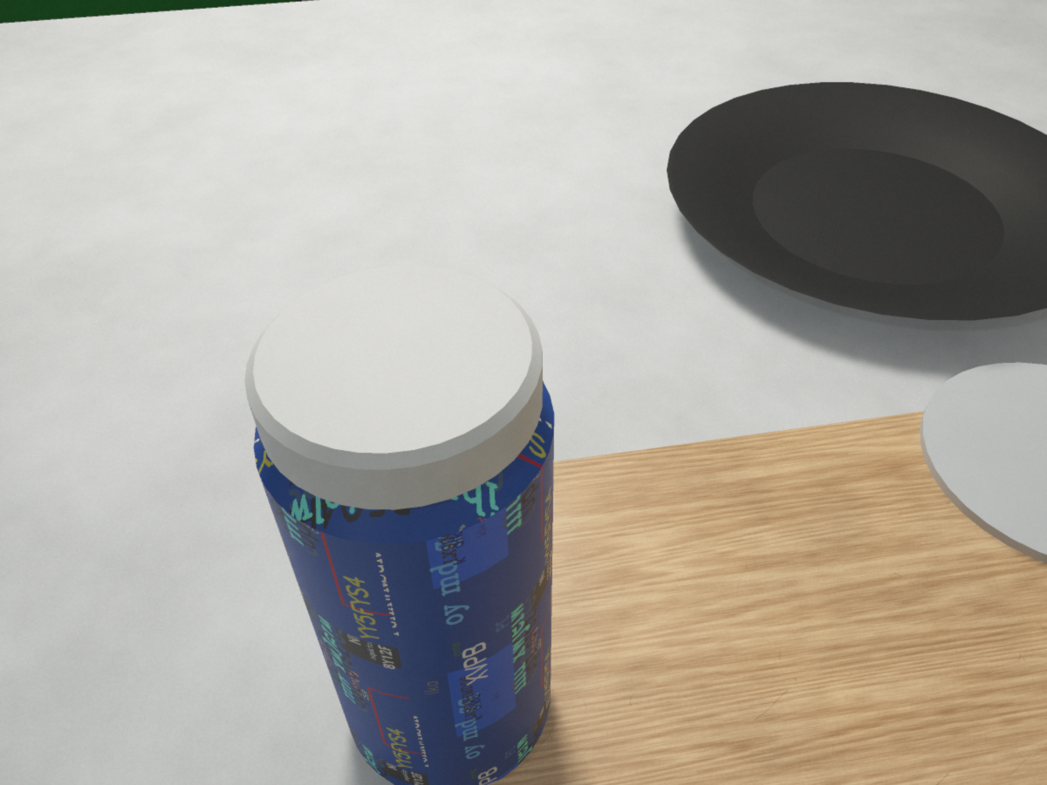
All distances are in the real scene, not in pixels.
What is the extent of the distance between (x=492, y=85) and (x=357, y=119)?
92mm

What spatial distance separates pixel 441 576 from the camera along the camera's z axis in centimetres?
17.0

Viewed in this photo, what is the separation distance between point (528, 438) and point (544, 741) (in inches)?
5.27

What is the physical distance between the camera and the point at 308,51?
603 mm

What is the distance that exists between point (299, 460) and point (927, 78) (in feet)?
1.795

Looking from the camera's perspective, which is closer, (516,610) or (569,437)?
(516,610)

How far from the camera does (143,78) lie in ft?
1.896

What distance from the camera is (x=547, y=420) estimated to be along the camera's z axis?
0.179 metres

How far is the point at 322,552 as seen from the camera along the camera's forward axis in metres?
0.168

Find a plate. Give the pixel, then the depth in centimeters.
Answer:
(872, 198), 45.7 centimeters

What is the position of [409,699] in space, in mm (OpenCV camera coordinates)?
(-26, 71, 204)

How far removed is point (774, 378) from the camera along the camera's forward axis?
37.0cm

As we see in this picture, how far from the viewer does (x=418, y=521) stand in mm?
160

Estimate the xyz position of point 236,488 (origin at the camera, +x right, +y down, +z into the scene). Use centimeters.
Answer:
(-10.9, 3.6, 33.2)

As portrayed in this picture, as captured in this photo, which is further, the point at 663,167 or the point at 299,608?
the point at 663,167

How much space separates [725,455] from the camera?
339 mm

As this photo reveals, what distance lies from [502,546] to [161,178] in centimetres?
40.2

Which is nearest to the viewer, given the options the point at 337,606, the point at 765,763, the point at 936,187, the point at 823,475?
the point at 337,606
